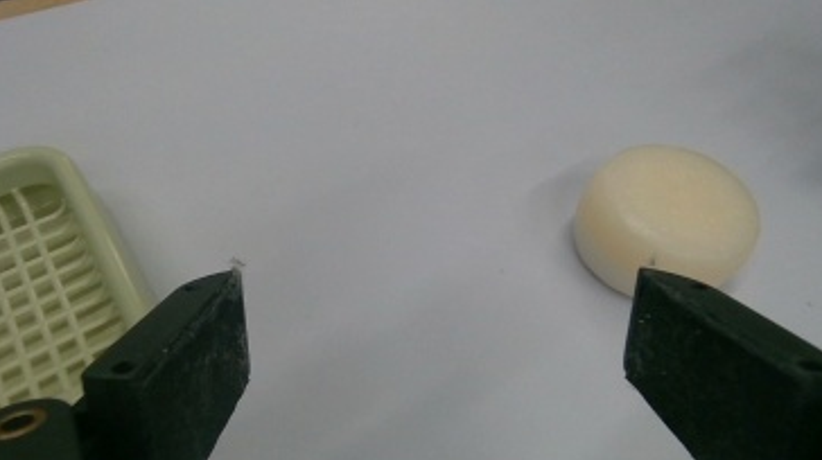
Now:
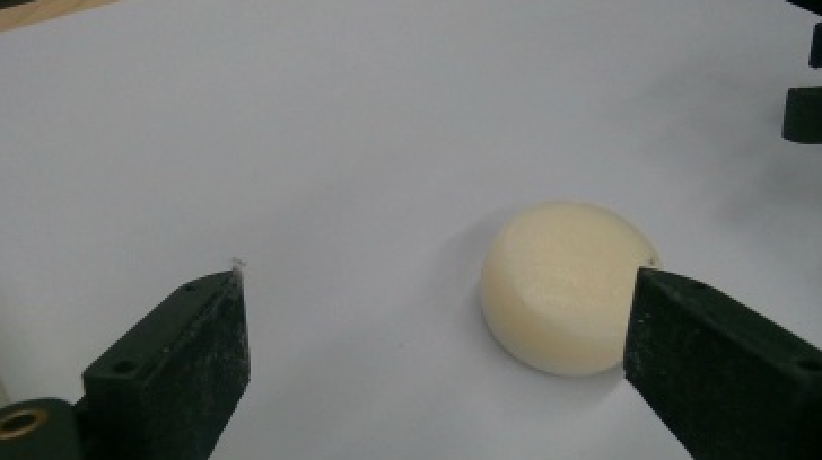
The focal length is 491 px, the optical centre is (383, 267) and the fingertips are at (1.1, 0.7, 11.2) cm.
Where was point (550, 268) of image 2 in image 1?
[646, 204]
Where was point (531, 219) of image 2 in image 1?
[629, 160]
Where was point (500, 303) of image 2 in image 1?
[596, 235]
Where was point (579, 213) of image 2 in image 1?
[674, 156]
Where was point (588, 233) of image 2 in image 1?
[684, 173]
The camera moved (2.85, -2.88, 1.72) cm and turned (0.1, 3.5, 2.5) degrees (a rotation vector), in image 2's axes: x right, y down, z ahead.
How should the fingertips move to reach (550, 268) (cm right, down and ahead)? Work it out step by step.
Match in image 1: (646, 204)
Lens distortion: small
Corrected for the turn = (646, 204) rotated by (-0.1, -3.5, -2.5) degrees = (606, 196)
Parallax in y = 196 − 268 = -72 px
Pixels from centre = 196 − 267 = -71 px
Depth = (focal length × move down − pixels from centre × move ahead) ÷ parallax = (491 × (-2.88) − (-71) × 1.72) ÷ (-72) = (-1414.08 − (-122.12)) ÷ (-72) = -1291.96 ÷ (-72) = 17.9 cm
Right of the camera = (x − centre x) × depth ÷ focal length = (550 − 383) × 17.9 ÷ 491 = 6.1 cm
Down from the camera = (y − centre y) × depth ÷ focal length = (268 − 267) × 17.9 ÷ 491 = 0.0 cm
Offset = (right, down, depth) − fingertips = (6.1, 0.0, 17.9) − (1.1, 0.7, 11.2) = (5.0, -0.7, 6.7) cm
Between the fingers? no
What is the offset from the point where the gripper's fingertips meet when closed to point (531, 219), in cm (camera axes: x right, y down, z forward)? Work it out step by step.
Match in image 1: (629, 160)
Lens distortion: small
Corrected for the turn = (629, 160) rotated by (-0.1, -3.5, -2.5) degrees = (588, 154)
Parallax in y = 154 − 219 = -65 px
Pixels from centre = 154 − 267 = -113 px
Depth = (focal length × move down − pixels from centre × move ahead) ÷ parallax = (491 × (-2.88) − (-113) × 1.72) ÷ (-65) = (-1414.08 − (-194.36)) ÷ (-65) = -1219.72 ÷ (-65) = 18.8 cm
Right of the camera = (x − centre x) × depth ÷ focal length = (531 − 383) × 18.8 ÷ 491 = 5.7 cm
Down from the camera = (y − centre y) × depth ÷ focal length = (219 − 267) × 18.8 ÷ 491 = -1.8 cm
Offset = (right, down, depth) − fingertips = (5.7, -1.8, 18.8) − (1.1, 0.7, 11.2) = (4.6, -2.5, 7.6) cm
Between the fingers? no
